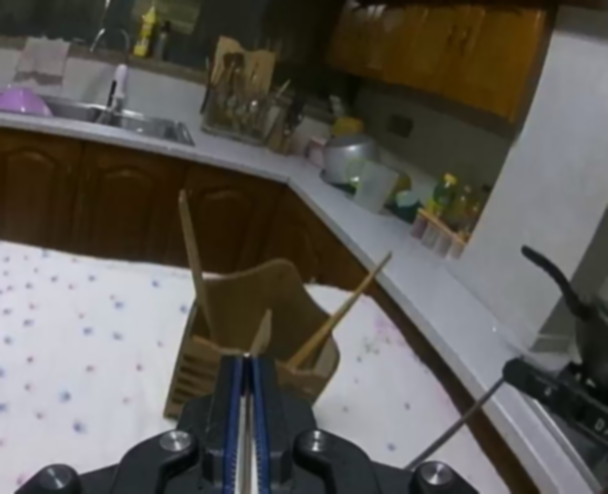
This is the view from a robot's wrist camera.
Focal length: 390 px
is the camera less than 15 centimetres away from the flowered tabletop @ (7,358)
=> No.
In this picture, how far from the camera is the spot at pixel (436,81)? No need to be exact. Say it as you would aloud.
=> One hundred seventeen centimetres.
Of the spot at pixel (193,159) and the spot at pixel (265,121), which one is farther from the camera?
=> The spot at pixel (265,121).
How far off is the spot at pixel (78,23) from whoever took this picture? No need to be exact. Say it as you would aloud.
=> One hundred thirty-nine centimetres.
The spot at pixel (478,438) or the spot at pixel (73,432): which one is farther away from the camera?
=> The spot at pixel (478,438).
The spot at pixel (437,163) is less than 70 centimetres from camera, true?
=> No.
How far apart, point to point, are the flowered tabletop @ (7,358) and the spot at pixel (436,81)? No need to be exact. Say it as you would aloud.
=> One hundred thirty-two centimetres.
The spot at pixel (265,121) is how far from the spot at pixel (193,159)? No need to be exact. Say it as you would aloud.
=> Fifty-five centimetres.
